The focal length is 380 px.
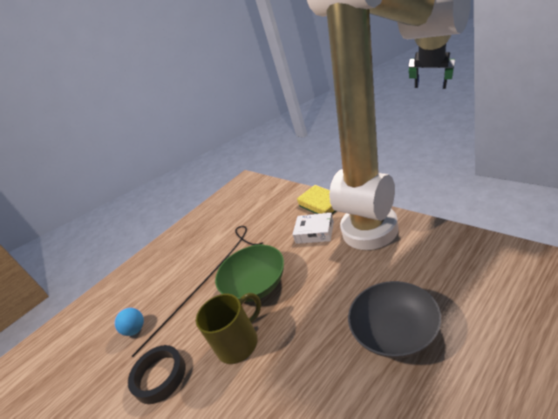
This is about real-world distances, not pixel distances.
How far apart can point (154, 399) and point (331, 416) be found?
0.304 m

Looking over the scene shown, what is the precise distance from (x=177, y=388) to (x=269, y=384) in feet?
0.561

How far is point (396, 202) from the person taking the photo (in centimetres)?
207.4

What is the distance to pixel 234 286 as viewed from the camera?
0.813 m

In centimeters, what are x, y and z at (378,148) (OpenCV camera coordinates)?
(67.2, -40.8, 257.5)

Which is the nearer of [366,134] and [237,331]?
[237,331]

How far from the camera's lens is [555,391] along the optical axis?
49.4 centimetres

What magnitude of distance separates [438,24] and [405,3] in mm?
77

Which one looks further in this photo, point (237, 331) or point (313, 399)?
point (237, 331)

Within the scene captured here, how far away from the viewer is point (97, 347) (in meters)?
0.803

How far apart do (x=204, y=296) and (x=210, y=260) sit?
0.114 m

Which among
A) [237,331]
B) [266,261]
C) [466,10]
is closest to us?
[237,331]

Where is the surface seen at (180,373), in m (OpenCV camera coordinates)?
(-0.174, 0.287, 0.672)

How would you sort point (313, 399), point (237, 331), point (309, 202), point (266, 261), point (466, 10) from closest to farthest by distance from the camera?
point (313, 399) < point (237, 331) < point (466, 10) < point (266, 261) < point (309, 202)

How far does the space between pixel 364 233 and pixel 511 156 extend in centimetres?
147.5

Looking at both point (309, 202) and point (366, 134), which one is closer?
point (366, 134)

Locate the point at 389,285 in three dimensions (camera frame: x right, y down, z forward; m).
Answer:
(0.193, 0.133, 0.668)

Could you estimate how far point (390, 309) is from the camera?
66.1 centimetres

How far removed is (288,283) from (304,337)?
0.456 ft

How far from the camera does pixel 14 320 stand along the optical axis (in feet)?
7.342

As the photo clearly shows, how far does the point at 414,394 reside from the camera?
543 mm

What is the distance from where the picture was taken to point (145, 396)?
0.644m

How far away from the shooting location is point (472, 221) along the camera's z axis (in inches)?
70.93
